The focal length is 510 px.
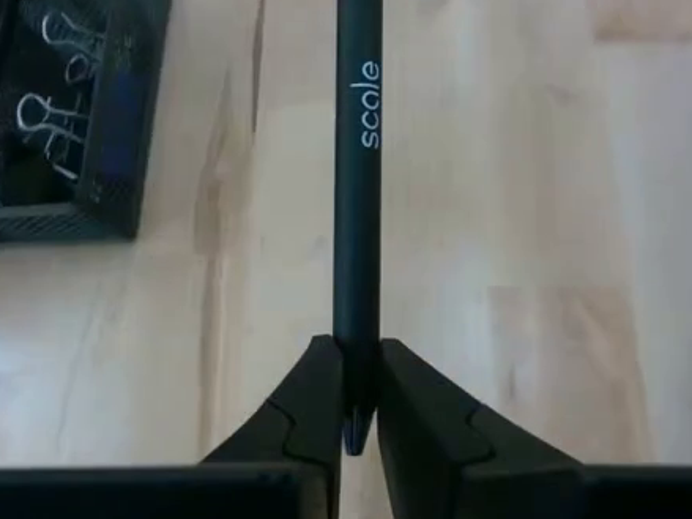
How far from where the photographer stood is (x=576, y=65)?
0.23m

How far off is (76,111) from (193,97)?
0.180 ft

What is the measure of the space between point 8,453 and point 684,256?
0.911 feet

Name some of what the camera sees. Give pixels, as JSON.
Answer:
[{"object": "dark pen", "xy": [357, 220]}]

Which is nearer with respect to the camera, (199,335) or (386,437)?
(386,437)

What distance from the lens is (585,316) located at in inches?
7.61

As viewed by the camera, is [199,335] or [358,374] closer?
[358,374]

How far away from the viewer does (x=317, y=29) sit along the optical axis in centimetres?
25.5

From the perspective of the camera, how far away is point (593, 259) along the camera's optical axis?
0.20 m

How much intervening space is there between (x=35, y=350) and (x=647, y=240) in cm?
25.5

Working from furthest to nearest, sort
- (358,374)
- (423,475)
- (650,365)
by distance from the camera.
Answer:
(650,365) → (358,374) → (423,475)

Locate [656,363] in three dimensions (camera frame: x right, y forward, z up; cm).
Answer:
(10.9, 18.5, -3.7)

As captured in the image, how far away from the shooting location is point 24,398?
0.21 metres

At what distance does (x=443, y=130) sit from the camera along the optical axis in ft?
0.74

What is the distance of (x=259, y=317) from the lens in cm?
20.7

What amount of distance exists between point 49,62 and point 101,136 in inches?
2.13

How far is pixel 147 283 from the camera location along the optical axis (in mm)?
218

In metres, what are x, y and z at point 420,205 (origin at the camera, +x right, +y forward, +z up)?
(0.030, 0.215, 0.022)
